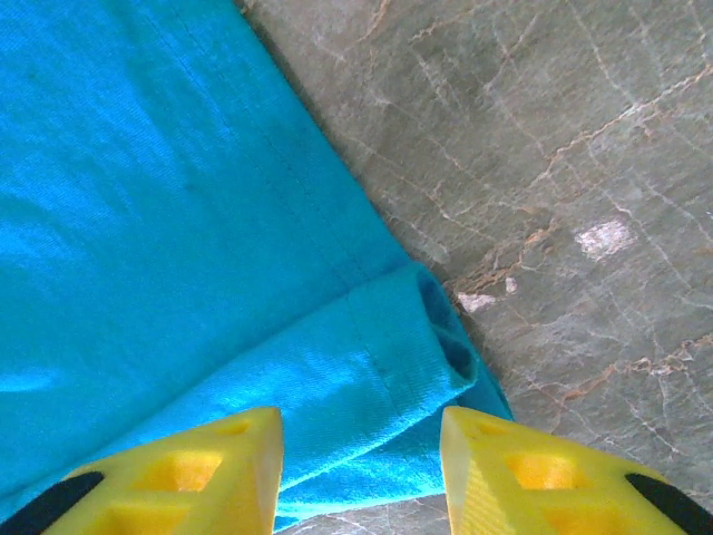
What's the sideways correction so the jaws line up with the cloth @ (x=202, y=270)? Use metres. No need to be exact. Use signs: + is right.

-0.05

Distance the end effector must still advance to come level with the cloth @ (x=202, y=270)? Use metres. No need to be exact.

0.04

